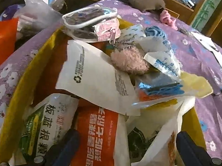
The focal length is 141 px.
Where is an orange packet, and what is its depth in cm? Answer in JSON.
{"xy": [95, 148], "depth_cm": 10.1}
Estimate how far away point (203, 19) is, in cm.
114.0
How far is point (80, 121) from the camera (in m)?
0.11
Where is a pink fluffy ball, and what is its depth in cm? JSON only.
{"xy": [129, 61], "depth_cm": 14.5}
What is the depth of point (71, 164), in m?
0.09
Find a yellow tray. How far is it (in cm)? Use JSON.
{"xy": [16, 96], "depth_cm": 9.1}
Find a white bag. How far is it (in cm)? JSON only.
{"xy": [93, 78], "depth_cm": 10.9}
